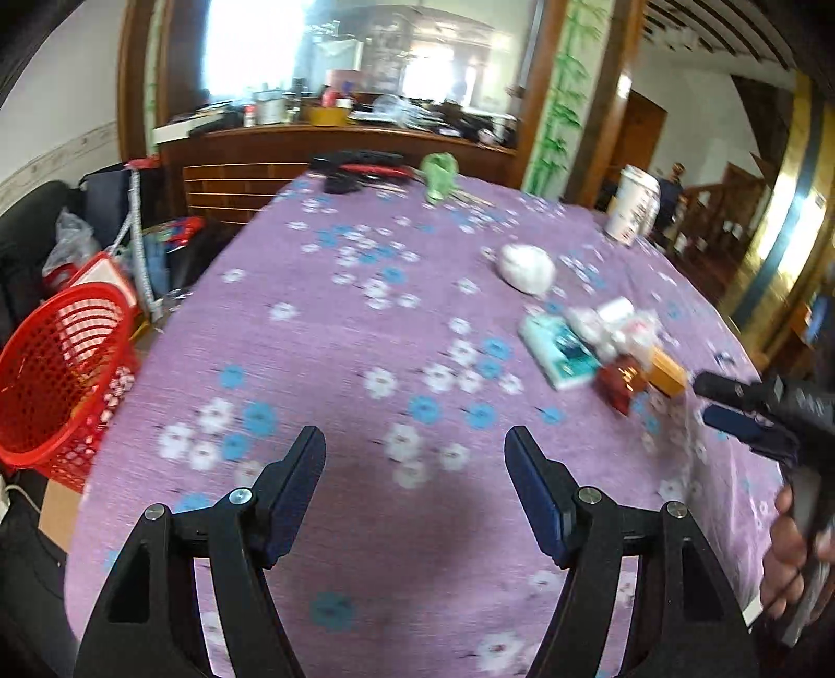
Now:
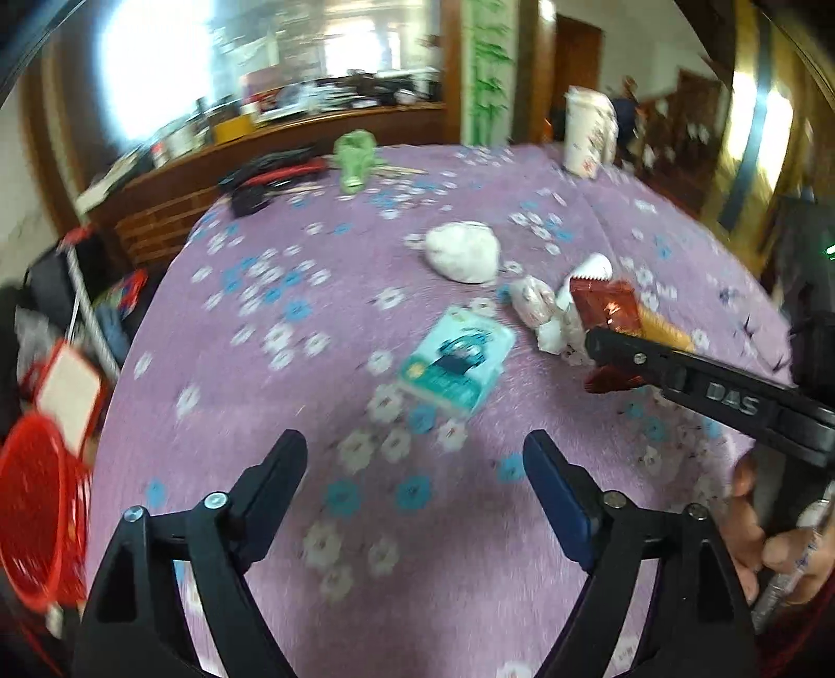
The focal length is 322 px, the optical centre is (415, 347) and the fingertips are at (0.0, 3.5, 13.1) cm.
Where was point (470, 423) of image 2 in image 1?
[526, 381]
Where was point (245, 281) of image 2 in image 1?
[341, 241]
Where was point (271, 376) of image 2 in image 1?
[368, 313]
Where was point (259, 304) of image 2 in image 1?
[356, 261]
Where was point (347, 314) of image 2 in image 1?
[434, 287]
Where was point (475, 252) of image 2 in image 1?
[538, 270]
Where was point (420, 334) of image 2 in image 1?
[490, 316]
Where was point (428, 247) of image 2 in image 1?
[502, 258]
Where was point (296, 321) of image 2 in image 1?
[390, 281]
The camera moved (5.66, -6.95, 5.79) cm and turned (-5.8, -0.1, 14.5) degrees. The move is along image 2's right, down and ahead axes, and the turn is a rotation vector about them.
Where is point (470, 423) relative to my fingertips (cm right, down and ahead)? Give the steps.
Same point in image 1: (526, 381)
Lens distortion: small
Corrected for the turn = (526, 381) rotated by (5.8, 0.1, -14.5) degrees = (527, 320)
Shift in y = 320 - 423 = -103 px
Pixels from centre = 320 - 347 = -27 px
Depth = (focal length · move down - pixels from centre · move ahead) / shift = (322 · (-6.95) - (-27) · 5.79) / (-103) = (-2237.9 - (-156.33)) / (-103) = -2081.57 / (-103) = 20.2 cm
Right of the camera ≈ 3.6 cm
Down from the camera ≈ 5.0 cm
Offset = (right, down, depth) - fingertips = (3.6, 5.0, 20.2) - (0.0, 3.5, 13.1) = (3.6, 1.5, 7.1) cm
If I closed now, would that point be between the fingertips? no
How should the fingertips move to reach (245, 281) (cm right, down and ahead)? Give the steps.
Same point in image 1: (341, 241)
Lens distortion: too large to triangulate
Depth ≈ 30.1 cm
Right of the camera ≈ -18.0 cm
Down from the camera ≈ -7.0 cm
Offset = (right, down, depth) - fingertips = (-18.0, -7.0, 30.1) - (0.0, 3.5, 13.1) = (-18.0, -10.5, 17.0) cm
If I closed now, would that point be between the fingertips? no
